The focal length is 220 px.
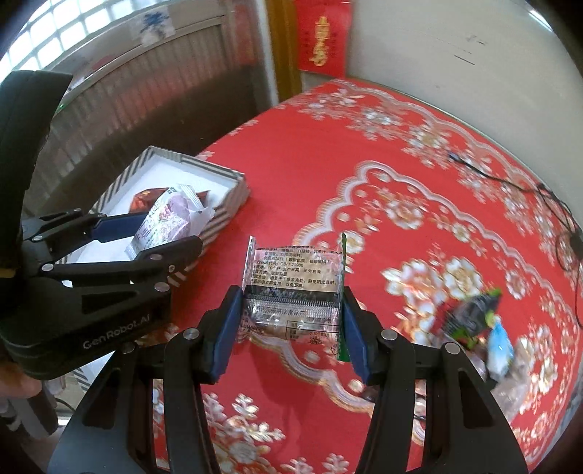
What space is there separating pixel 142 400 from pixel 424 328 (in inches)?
8.75

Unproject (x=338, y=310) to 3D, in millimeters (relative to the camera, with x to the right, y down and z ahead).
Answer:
(23, 33, 99)

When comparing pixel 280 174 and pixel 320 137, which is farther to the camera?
pixel 320 137

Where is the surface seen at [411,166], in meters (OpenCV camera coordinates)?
(0.179, -0.106, 0.280)

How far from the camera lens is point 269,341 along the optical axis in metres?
0.18

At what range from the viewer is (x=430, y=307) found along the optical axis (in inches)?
7.25

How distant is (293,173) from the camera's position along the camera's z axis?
0.29 m

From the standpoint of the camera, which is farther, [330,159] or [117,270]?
[330,159]

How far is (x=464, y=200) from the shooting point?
245 mm

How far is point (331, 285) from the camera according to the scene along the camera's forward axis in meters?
0.10

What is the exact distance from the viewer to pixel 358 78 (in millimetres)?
461

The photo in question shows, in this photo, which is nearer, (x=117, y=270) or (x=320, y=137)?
(x=117, y=270)

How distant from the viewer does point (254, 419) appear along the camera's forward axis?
14.9cm

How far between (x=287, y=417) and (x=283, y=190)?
0.25m

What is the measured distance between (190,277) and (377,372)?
21.1cm

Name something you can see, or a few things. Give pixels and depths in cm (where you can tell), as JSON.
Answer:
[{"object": "clear biscuit packet", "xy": [293, 288]}, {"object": "tabletop", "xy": [364, 175], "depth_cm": 27.5}]

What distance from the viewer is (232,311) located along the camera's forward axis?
0.310 ft
